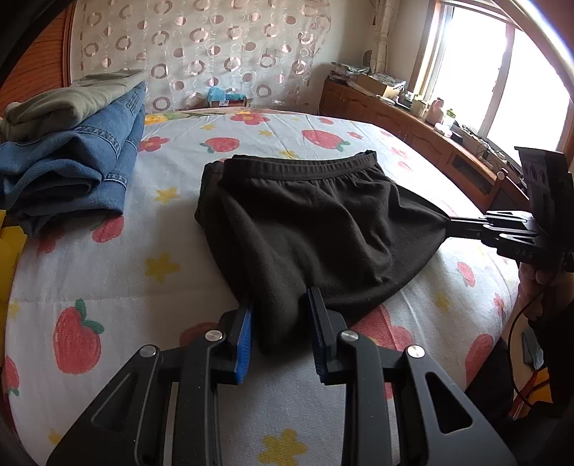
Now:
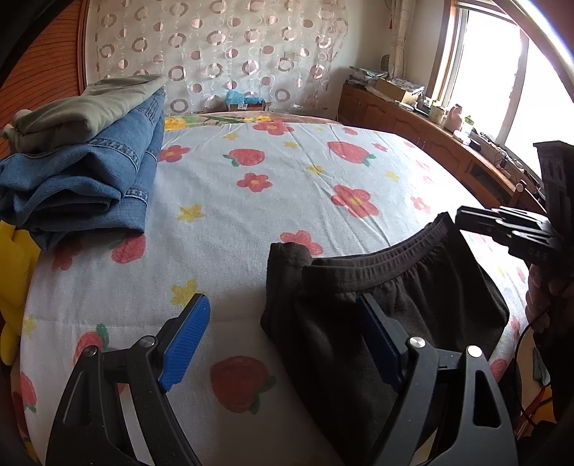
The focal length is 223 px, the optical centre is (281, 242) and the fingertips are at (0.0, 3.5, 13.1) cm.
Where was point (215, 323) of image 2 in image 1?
[186, 291]
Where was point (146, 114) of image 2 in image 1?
[127, 106]
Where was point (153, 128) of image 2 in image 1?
[133, 119]
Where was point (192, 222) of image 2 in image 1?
[168, 202]
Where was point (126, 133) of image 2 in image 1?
[108, 121]
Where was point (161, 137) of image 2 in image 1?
[141, 128]
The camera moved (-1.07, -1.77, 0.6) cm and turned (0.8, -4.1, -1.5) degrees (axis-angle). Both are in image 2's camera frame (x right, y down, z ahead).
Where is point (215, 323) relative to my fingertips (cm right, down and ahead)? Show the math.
In image 1: (186, 291)
Lens distortion: too large to triangulate
Depth by eye ~ 12.2 cm
Right of the camera ~ -3.9 cm
Down from the camera ~ 4.8 cm
From the fingertips = (right, down, depth) - fingertips = (-3.9, 4.8, 12.2) - (0.0, 3.5, 13.1) = (-3.9, 1.3, -0.9) cm
Would the fingertips close on that exact spot? maybe
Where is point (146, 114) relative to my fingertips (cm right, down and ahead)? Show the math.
In image 1: (127, 106)
Lens distortion: too large to triangulate
Depth by eye ~ 16.9 cm
Right of the camera ~ -13.8 cm
Down from the camera ~ -13.0 cm
From the fingertips = (right, down, depth) - fingertips = (-13.8, -13.0, 16.9) - (0.0, 3.5, 13.1) = (-13.8, -16.5, 3.8) cm
Would the fingertips close on that exact spot? no
